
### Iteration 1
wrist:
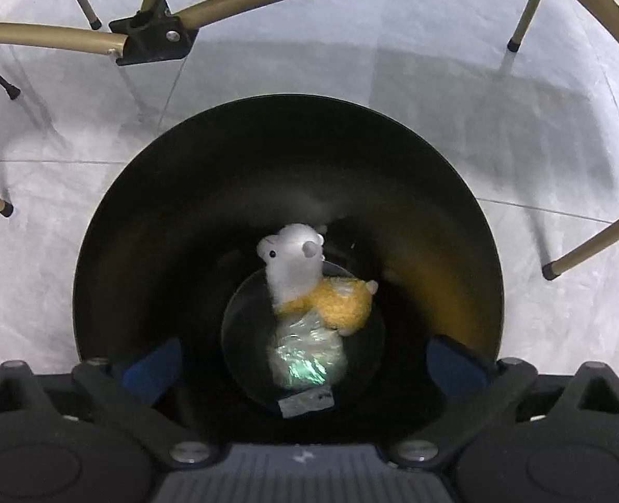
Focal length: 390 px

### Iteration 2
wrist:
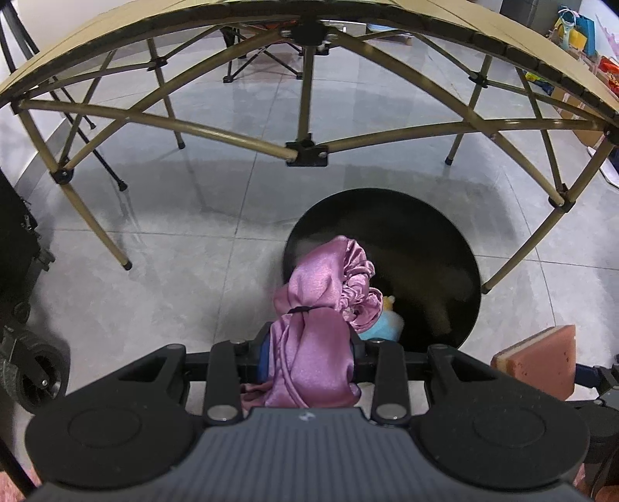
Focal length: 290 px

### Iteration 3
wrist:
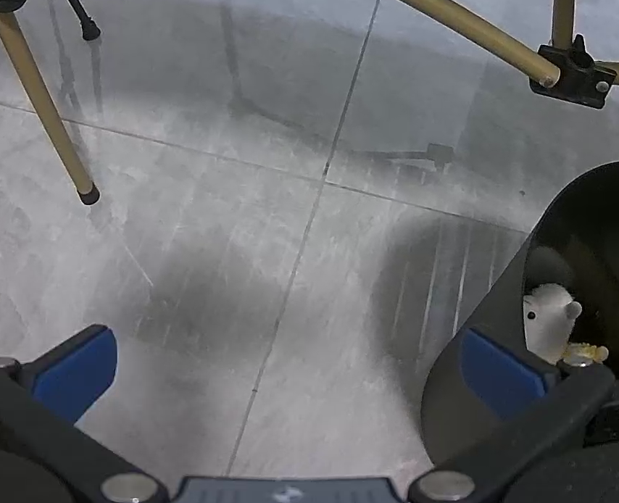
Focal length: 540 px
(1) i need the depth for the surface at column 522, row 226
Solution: 0.582 meters.
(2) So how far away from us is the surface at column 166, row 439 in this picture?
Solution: 0.479 meters.
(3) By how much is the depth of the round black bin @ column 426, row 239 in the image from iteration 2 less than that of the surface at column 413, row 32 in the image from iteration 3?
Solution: 0.356 meters.
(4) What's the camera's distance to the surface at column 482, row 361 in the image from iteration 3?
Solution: 0.127 meters.
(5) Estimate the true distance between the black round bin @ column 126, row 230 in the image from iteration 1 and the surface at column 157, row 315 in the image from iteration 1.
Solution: 0.076 meters.
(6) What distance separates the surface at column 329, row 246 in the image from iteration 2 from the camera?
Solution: 0.163 meters.
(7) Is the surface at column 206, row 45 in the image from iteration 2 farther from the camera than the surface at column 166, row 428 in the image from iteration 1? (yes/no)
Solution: Yes.
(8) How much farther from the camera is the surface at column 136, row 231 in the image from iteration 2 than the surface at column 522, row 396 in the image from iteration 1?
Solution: 0.551 meters.
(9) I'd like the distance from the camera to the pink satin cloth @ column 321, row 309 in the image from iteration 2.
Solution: 0.132 meters.
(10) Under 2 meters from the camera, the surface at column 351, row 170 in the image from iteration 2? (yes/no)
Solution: Yes.
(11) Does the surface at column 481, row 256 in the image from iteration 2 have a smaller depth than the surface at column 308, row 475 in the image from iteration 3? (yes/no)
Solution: No.
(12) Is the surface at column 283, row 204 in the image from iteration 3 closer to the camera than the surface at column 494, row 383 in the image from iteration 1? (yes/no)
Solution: No.
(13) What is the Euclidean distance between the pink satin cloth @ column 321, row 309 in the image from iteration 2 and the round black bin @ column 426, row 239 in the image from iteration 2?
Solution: 0.272 meters.
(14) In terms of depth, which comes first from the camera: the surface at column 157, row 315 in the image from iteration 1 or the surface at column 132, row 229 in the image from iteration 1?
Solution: The surface at column 132, row 229 in the image from iteration 1.
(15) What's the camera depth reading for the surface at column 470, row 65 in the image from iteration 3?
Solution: 0.688 meters.
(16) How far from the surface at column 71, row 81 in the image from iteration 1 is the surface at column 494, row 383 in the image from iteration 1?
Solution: 0.772 meters.
